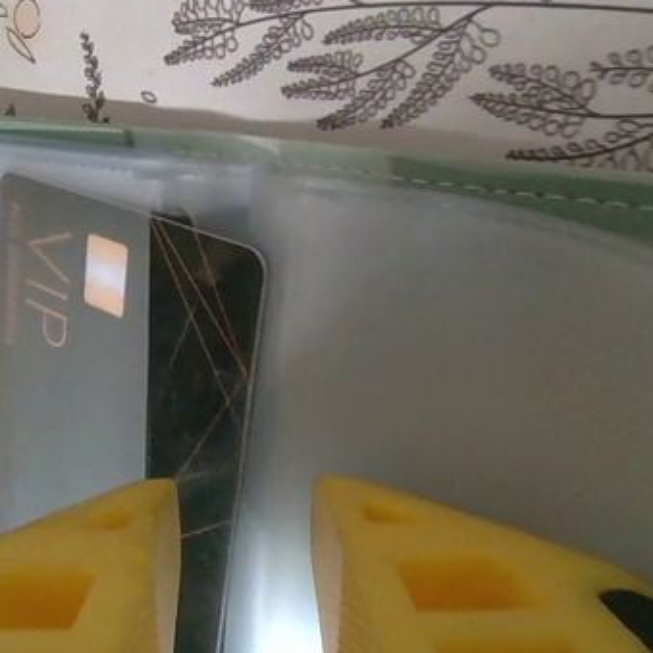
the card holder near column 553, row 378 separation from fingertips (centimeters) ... 4
